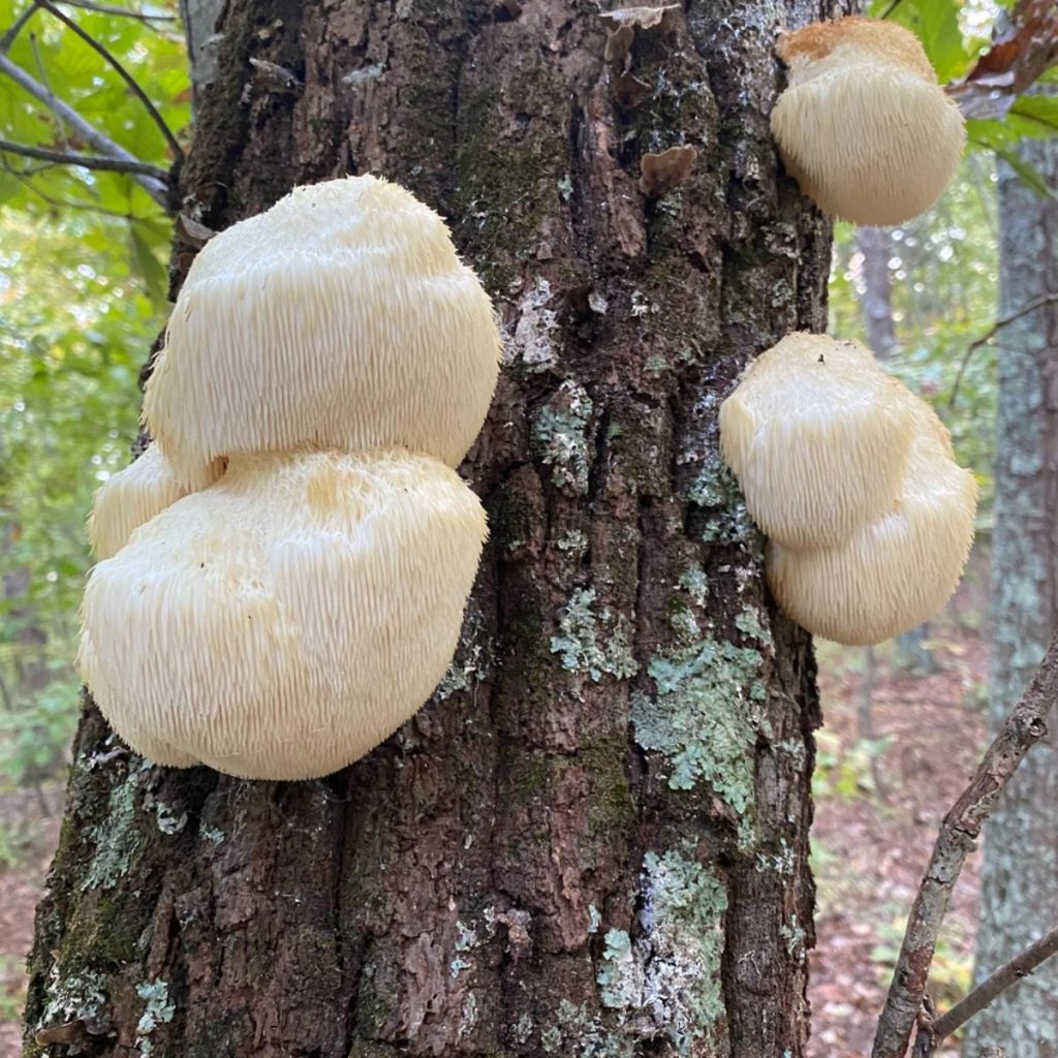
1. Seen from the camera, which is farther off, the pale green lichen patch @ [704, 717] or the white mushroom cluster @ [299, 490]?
pale green lichen patch
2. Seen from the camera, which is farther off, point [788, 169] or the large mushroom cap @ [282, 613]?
point [788, 169]
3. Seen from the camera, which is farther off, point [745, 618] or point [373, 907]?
point [745, 618]
